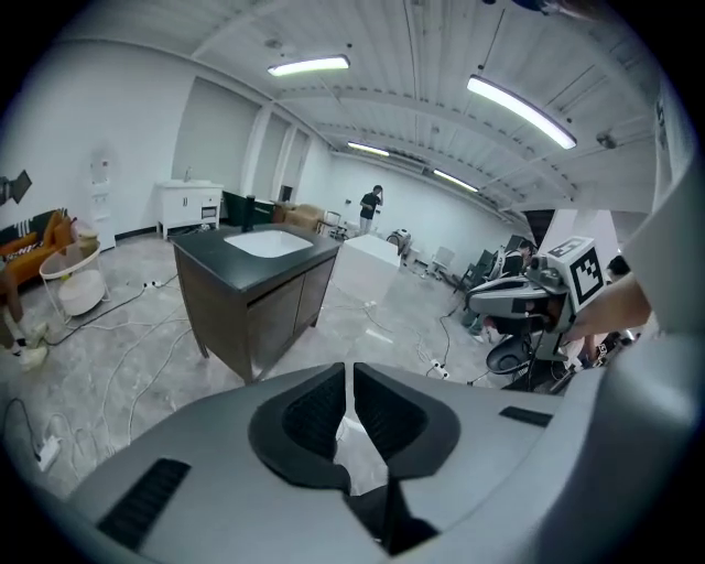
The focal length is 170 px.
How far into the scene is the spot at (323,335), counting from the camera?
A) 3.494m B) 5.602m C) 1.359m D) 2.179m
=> C
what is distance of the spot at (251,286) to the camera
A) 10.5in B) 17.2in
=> B
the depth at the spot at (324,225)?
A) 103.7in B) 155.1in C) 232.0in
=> B
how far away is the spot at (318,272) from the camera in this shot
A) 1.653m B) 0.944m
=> B
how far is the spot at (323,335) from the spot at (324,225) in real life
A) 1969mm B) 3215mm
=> B
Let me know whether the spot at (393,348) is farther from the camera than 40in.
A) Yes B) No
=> A
